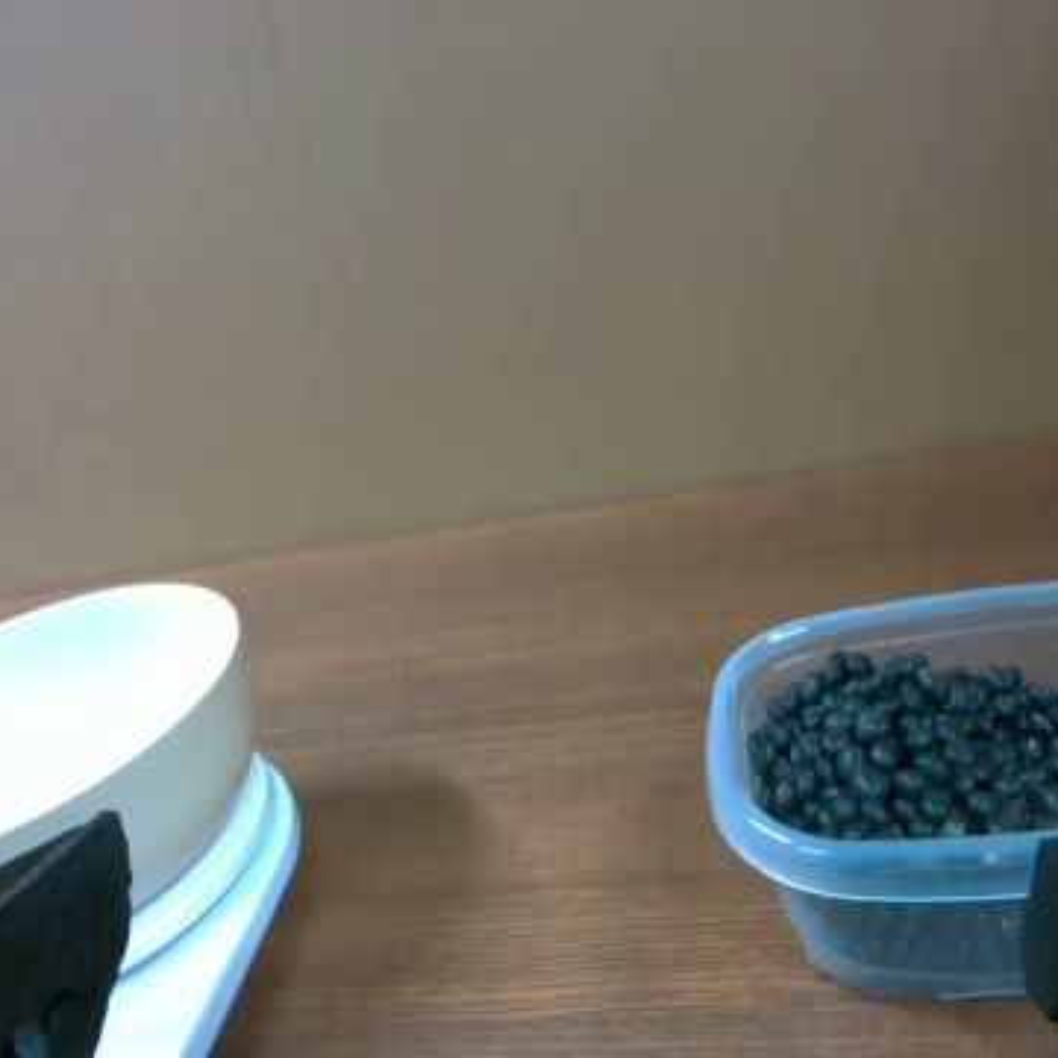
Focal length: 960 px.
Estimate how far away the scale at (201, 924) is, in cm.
32.6
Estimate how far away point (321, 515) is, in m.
0.671
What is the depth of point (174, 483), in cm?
67.1
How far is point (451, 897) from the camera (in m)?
0.349
